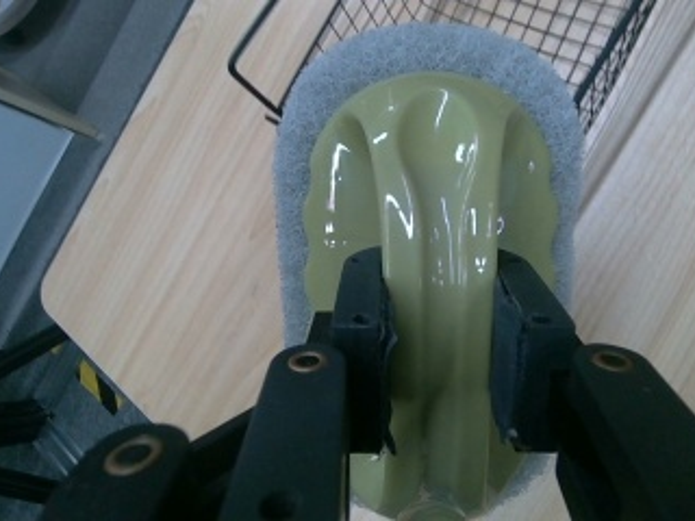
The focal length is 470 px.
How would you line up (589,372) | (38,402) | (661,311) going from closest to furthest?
(589,372), (661,311), (38,402)

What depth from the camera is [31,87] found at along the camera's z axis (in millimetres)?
1478

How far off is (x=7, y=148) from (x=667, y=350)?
140.8 cm

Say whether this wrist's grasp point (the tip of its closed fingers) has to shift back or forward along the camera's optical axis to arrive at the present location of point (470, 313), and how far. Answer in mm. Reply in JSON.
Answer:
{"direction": "back", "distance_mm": 27}

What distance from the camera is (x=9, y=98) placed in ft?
3.814

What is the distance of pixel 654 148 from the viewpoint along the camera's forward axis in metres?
0.251

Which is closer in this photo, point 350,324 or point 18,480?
point 350,324

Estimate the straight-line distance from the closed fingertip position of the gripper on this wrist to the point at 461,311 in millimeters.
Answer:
27

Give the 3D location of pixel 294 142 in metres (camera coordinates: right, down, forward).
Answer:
(-0.013, -0.030, 0.122)

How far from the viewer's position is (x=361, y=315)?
0.079m

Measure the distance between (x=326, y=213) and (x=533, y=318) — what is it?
2.15 inches

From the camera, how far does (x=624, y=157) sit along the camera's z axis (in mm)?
257

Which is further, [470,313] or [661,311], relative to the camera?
[661,311]

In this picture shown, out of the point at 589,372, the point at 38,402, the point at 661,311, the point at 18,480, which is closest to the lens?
the point at 589,372

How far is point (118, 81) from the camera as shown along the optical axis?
136.5 centimetres

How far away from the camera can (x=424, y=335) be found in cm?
8.7

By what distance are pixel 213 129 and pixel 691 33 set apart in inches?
13.24

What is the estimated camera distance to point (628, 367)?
2.63 inches

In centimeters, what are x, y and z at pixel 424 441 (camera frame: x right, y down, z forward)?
(1.5, 3.6, 9.1)

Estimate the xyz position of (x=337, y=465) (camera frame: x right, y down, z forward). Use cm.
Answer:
(-0.1, 2.3, 5.3)

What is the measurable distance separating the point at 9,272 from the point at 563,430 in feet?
5.107

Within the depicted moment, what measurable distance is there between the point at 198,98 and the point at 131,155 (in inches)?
3.25

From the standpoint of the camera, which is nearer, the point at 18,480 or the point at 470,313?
the point at 470,313

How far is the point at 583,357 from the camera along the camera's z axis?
0.070m

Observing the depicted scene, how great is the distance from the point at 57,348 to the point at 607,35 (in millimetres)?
1539

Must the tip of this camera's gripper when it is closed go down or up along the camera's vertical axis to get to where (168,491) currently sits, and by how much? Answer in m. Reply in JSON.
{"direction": "down", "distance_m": 0.018}

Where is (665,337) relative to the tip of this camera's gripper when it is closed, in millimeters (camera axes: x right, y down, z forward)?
(150, 33, 123)
